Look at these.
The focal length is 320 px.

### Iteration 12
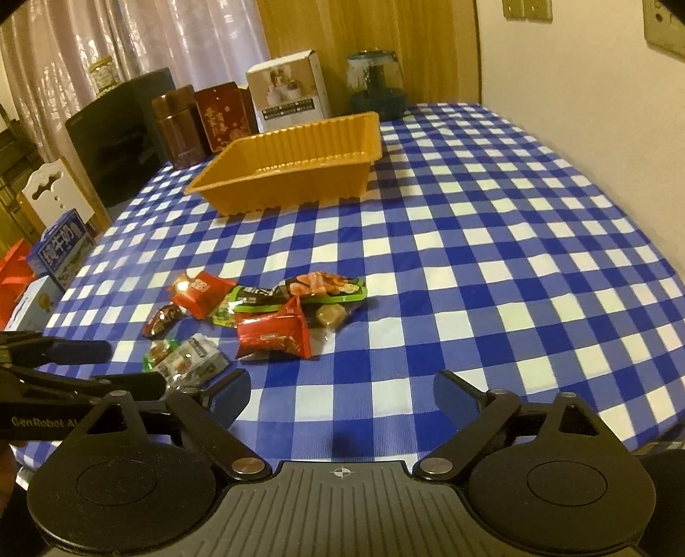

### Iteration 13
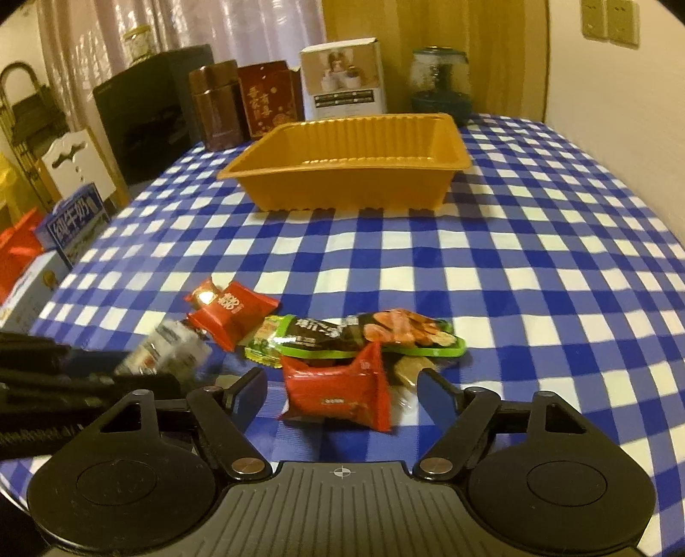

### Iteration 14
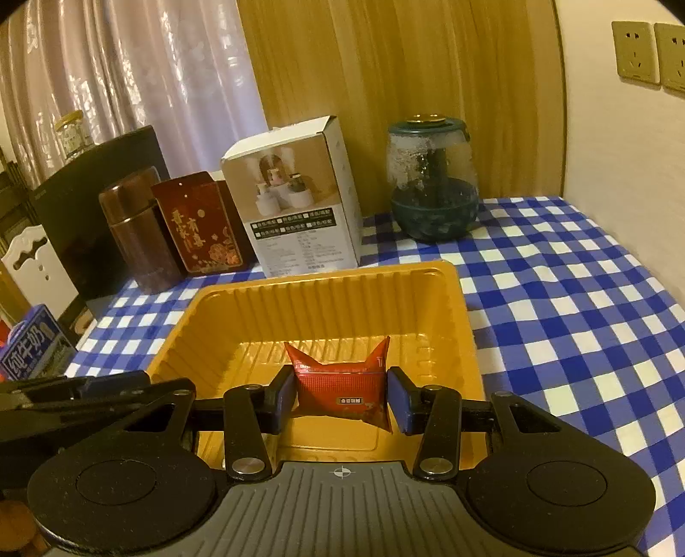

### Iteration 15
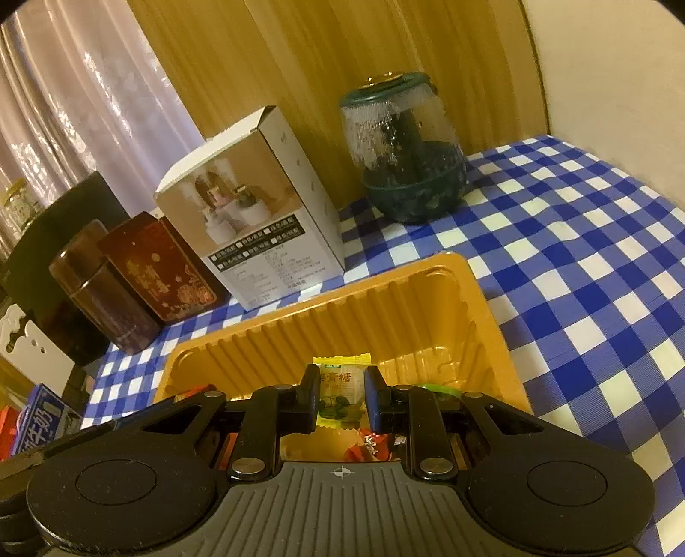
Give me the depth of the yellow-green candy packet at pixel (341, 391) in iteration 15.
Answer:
12.9 cm
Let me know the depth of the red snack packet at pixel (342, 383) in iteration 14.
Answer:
12.4 cm
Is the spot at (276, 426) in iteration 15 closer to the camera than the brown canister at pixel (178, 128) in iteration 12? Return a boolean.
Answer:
True
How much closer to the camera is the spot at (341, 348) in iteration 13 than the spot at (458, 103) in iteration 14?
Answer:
22.4 cm
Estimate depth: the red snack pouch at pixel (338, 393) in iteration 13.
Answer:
16.5 cm
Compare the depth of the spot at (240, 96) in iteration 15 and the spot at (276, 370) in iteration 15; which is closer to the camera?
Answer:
The spot at (276, 370) in iteration 15
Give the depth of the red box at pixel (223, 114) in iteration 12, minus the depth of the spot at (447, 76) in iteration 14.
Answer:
21.4 cm
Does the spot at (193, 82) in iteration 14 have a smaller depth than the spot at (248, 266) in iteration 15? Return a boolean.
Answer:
False
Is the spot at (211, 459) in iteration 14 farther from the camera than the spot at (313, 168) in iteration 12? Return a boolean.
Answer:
False
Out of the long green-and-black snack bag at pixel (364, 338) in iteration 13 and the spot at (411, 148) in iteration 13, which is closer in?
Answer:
The long green-and-black snack bag at pixel (364, 338) in iteration 13
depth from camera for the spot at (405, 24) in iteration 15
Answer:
29.8 cm
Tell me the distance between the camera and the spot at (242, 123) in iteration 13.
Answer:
59.2 cm
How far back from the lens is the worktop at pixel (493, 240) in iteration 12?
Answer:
31.0 cm
